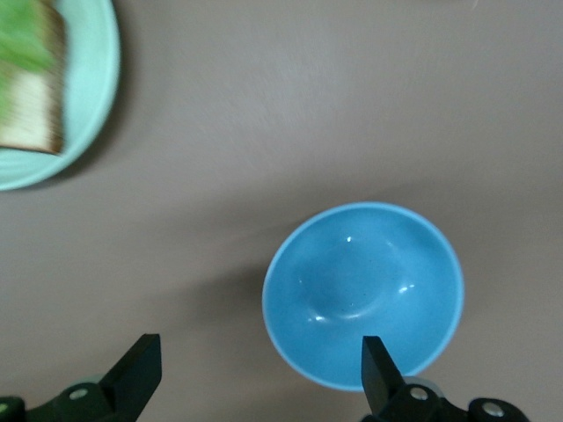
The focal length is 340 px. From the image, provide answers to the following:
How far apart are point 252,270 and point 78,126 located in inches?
6.67

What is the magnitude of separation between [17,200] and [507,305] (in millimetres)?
414

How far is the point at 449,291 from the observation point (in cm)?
23.6

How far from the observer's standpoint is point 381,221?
0.255m

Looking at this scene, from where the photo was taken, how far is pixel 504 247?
0.928 ft

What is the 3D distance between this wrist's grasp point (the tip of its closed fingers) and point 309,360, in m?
0.105

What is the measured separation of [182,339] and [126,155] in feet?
0.526

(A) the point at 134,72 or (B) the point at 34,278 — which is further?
(B) the point at 34,278

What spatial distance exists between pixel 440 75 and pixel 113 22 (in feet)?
0.781

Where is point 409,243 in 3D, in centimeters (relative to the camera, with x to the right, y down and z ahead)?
(9.4, 2.2, 25.6)

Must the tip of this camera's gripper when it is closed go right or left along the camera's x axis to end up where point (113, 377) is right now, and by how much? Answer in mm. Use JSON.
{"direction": "left", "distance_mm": 48}

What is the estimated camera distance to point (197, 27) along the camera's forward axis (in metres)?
0.246

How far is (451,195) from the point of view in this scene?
0.274 m

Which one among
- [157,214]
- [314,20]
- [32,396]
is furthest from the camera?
[32,396]

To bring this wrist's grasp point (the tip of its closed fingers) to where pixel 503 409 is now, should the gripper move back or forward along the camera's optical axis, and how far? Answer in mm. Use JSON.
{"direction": "back", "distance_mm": 71}

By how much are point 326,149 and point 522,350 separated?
25.1 cm

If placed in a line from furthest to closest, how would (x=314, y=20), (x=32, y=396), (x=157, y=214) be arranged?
1. (x=32, y=396)
2. (x=157, y=214)
3. (x=314, y=20)

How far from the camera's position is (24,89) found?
0.763 ft

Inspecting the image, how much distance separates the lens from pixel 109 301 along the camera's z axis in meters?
0.284

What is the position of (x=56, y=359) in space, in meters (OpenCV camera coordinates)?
(-0.197, 0.125, 0.293)

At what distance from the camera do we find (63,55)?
0.233 meters

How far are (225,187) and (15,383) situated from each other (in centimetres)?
25.5

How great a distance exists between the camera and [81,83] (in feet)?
0.801

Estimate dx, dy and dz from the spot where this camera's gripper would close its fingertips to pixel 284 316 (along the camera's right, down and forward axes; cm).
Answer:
(1.1, 1.6, 9.6)

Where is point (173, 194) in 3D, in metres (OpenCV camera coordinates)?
(-0.087, -0.016, 0.268)

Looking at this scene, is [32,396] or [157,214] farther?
[32,396]

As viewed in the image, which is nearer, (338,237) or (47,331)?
(338,237)
